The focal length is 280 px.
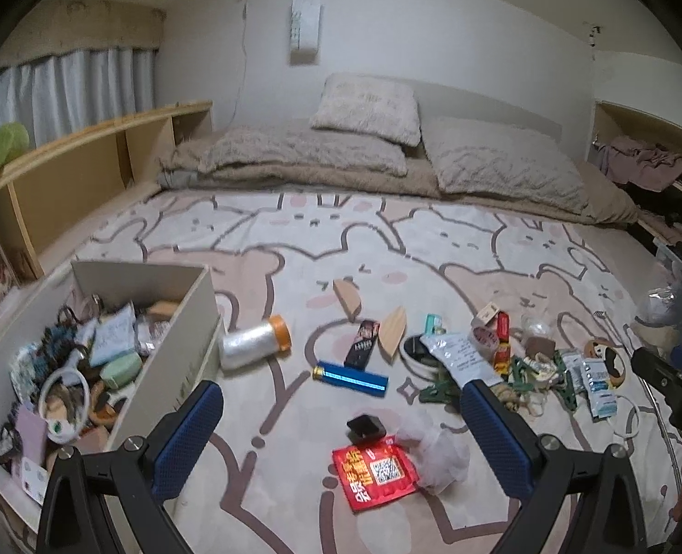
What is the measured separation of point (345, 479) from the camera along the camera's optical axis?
201 millimetres

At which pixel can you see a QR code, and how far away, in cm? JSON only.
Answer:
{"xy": [375, 470], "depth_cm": 20.8}

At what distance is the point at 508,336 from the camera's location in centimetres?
34.6

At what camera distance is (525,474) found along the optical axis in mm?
51

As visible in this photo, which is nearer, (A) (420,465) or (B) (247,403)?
(A) (420,465)

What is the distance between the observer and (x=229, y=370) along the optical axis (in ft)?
0.994

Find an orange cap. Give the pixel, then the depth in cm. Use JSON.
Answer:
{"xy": [281, 333], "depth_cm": 32.0}

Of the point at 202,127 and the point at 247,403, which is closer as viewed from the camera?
the point at 247,403

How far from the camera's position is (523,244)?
606mm

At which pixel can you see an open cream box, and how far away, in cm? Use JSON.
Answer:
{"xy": [190, 336], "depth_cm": 24.1}

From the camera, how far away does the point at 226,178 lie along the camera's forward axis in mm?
812

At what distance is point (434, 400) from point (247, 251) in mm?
434

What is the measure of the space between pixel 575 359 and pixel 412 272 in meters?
0.318

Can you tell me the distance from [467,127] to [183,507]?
1.257m

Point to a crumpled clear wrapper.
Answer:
(439, 451)

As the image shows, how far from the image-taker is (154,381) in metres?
0.172

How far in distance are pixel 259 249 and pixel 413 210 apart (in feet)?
1.325

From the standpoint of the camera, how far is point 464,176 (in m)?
0.813

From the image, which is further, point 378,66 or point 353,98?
point 378,66

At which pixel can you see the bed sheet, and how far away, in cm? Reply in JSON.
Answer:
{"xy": [388, 244], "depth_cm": 56.3}

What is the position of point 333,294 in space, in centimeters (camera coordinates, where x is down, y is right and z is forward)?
(2.7, -1.1, 43.6)

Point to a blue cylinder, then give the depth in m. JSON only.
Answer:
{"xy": [350, 377], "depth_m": 0.294}

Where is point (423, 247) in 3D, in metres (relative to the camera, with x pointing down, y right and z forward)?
(-0.062, 0.168, 0.559)
